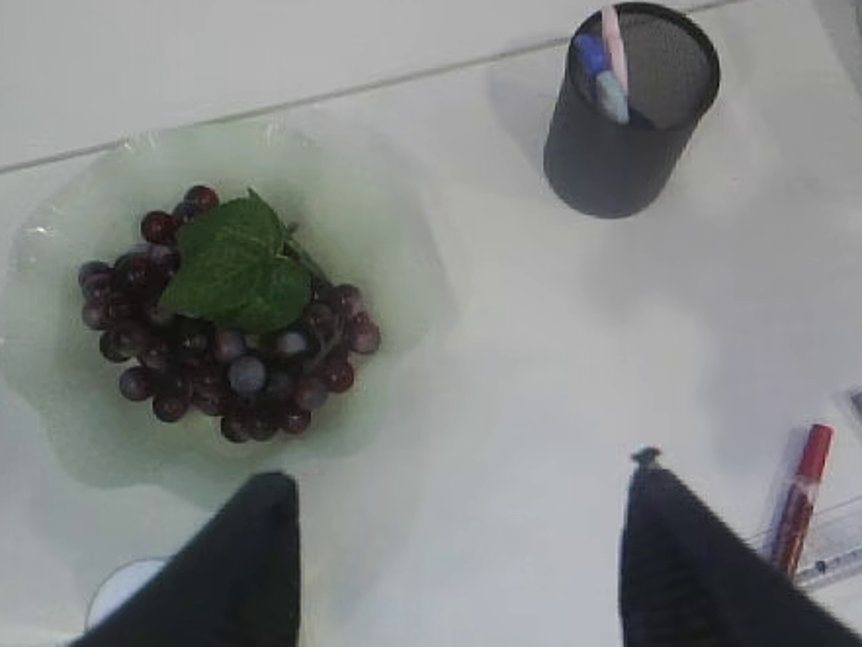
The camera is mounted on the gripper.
Looking down the gripper's axis, the fingertips are behind the grape-filled pale green plate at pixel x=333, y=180 by 43.2 cm.
The approach-axis offset between the TCP and the pen holder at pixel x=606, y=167 is 42.3 cm.
The arm's lateral step to align the jaws with the pen holder is 8.5 cm right.
